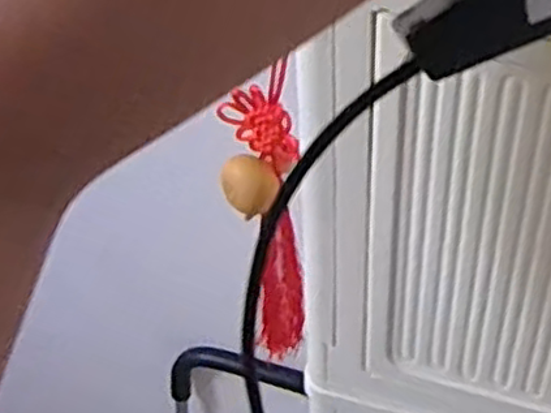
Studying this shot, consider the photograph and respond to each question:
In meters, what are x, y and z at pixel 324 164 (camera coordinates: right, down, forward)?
(0.021, -0.018, 0.343)

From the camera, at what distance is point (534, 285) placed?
336 millimetres

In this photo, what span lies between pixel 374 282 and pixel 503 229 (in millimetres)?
72

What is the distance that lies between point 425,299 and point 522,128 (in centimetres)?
10.5

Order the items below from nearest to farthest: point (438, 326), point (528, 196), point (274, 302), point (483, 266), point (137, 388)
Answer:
1. point (528, 196)
2. point (483, 266)
3. point (438, 326)
4. point (274, 302)
5. point (137, 388)

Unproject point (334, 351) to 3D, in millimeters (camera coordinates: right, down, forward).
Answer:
(30, 73, 416)

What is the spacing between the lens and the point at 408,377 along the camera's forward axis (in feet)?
1.332

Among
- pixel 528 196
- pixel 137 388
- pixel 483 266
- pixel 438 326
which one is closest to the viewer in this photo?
pixel 528 196

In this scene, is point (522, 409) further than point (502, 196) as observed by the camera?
Yes

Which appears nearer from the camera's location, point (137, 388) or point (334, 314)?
point (334, 314)

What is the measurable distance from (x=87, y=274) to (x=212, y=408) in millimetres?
338

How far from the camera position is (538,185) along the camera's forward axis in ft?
1.000

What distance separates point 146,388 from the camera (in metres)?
1.391

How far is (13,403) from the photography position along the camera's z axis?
4.263 feet

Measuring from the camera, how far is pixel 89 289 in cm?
126.2

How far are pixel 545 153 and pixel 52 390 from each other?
1163 mm

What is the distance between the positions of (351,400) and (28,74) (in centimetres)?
30.7

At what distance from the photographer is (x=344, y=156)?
0.335 m

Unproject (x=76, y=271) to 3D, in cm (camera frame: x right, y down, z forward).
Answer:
(-29.1, 9.5, 123.3)

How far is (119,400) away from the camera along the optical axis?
4.539 ft

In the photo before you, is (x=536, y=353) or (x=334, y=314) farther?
(x=334, y=314)

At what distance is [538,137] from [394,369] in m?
0.160

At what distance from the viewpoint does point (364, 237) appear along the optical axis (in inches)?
14.18
